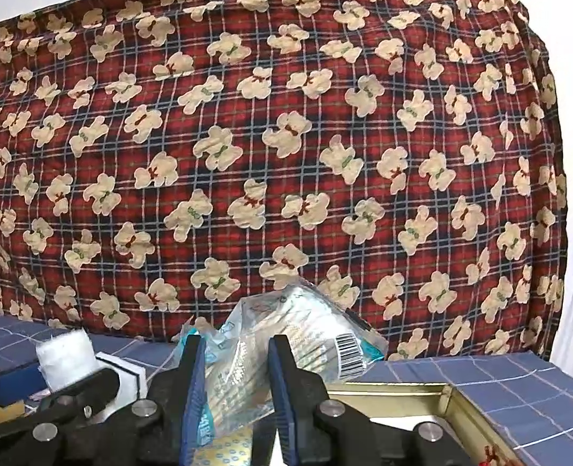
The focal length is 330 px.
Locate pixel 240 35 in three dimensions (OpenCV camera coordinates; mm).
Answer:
(-70, -364, 520)

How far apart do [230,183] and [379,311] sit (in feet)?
1.058

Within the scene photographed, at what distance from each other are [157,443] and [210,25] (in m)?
0.629

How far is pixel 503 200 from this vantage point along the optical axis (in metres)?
0.537

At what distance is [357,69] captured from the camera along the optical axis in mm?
499

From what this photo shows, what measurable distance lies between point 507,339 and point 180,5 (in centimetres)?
92.9

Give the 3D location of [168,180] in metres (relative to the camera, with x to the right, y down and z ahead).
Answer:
(-0.182, -0.085, 0.489)

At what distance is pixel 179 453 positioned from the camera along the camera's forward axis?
59 mm

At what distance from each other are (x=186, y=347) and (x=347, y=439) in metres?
0.064

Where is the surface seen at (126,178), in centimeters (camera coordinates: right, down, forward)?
(-25.8, -9.4, 48.7)

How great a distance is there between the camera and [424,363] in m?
0.499

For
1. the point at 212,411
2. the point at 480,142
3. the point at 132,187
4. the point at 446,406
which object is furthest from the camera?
the point at 480,142

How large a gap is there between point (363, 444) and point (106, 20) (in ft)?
2.546

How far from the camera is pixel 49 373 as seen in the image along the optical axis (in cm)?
12.3

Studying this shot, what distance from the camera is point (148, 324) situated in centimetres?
50.5

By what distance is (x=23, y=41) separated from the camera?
465mm

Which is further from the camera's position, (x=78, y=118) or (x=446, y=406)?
(x=78, y=118)

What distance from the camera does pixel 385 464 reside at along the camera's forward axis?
0.208 ft

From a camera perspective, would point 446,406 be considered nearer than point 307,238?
Yes

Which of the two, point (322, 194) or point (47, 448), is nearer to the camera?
point (47, 448)

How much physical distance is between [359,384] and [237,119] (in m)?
0.412

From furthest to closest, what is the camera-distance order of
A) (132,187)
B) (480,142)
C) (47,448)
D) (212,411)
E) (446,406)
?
(480,142) → (132,187) → (446,406) → (212,411) → (47,448)

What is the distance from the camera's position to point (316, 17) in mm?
529
